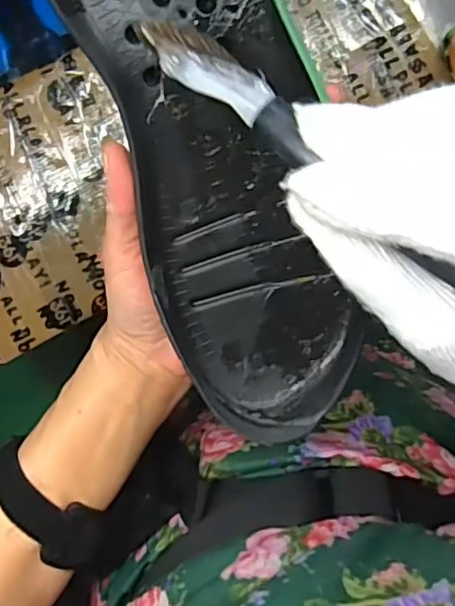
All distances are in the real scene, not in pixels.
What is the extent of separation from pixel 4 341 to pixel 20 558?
32.7 cm

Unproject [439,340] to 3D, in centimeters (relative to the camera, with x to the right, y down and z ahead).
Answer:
(6.7, 1.0, 20.5)

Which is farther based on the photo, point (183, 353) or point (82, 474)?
point (82, 474)

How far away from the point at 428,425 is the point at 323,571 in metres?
0.164

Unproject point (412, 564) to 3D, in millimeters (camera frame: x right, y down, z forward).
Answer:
(75, 105, 284)

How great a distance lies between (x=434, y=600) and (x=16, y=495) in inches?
8.26

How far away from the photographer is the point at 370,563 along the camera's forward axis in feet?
0.922

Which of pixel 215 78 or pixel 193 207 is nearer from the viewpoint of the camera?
pixel 215 78

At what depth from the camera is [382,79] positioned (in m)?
0.554

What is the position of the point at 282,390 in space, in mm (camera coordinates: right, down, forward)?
(25, 38, 301)

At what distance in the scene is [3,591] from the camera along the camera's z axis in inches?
13.25

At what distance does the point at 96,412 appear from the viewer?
32.9 centimetres

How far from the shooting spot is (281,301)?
0.292 meters

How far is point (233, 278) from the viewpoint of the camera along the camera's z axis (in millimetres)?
289

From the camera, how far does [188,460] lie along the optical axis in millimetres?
412

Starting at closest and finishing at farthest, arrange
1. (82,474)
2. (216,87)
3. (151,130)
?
1. (216,87)
2. (151,130)
3. (82,474)

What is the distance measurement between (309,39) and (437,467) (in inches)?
14.99

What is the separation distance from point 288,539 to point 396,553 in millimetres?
48

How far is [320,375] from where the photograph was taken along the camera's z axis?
0.296m

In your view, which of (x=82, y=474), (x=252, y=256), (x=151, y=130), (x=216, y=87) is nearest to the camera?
(x=216, y=87)

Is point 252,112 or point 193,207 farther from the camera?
point 193,207

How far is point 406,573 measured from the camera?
0.277 metres

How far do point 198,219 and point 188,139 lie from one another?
3.9 centimetres
